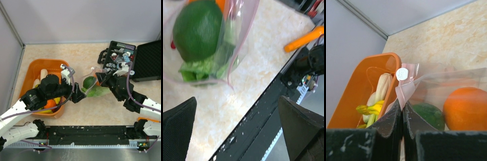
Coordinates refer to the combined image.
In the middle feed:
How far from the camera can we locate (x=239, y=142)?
39.6cm

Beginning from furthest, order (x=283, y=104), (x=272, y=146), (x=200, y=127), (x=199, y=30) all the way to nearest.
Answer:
(x=272, y=146) → (x=200, y=127) → (x=199, y=30) → (x=283, y=104)

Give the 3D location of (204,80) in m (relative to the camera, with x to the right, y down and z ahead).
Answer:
(-0.060, 0.000, 0.219)

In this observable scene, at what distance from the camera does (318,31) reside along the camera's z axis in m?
0.585

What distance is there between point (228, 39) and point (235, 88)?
0.828ft

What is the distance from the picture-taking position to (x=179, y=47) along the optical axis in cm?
18.6

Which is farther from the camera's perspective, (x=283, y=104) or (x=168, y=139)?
(x=283, y=104)

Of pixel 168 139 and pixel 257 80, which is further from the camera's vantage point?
pixel 257 80

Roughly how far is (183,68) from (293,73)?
1.316 feet

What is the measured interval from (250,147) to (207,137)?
12.4 cm

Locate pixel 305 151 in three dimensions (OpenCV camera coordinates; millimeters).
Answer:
(39, 44, 90)

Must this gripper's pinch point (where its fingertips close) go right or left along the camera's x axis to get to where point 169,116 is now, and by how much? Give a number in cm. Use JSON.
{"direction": "left", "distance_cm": 4.1}

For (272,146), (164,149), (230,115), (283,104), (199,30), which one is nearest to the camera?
(164,149)

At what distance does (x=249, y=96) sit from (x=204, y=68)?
9.91 inches

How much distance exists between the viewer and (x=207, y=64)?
20.1cm

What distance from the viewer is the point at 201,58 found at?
0.635ft

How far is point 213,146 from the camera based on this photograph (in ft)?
1.197

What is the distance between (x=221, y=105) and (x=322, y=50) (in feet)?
1.072

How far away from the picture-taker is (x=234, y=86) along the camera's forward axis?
42.0 centimetres

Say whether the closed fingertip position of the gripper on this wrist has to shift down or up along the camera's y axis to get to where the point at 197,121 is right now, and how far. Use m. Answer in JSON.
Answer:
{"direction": "down", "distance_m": 0.083}

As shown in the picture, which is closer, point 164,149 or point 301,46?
point 164,149

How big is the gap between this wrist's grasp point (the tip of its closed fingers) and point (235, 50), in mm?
67

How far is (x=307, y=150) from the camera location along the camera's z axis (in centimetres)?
8.8

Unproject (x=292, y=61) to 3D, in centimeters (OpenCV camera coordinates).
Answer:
(18.1, -7.1, 53.9)

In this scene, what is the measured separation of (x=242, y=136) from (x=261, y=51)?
275mm

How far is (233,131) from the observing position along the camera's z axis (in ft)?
1.308

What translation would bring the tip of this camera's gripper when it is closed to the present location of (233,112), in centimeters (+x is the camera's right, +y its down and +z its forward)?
(-2.3, 7.0, 25.6)
